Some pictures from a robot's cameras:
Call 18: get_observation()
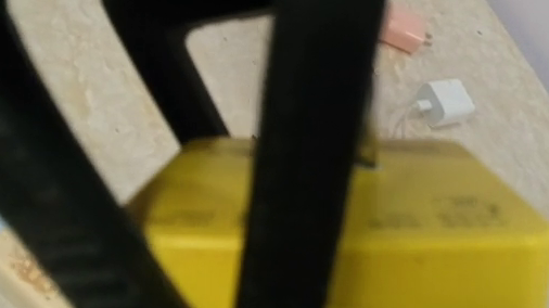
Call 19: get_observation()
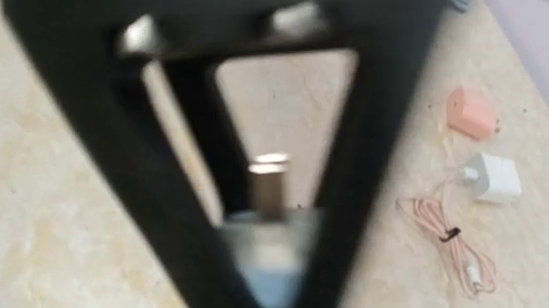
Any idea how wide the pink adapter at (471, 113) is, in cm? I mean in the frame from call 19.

Something like 5.4 centimeters.

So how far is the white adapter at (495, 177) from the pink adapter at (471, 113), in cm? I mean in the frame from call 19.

It comes to 7.0 centimeters.

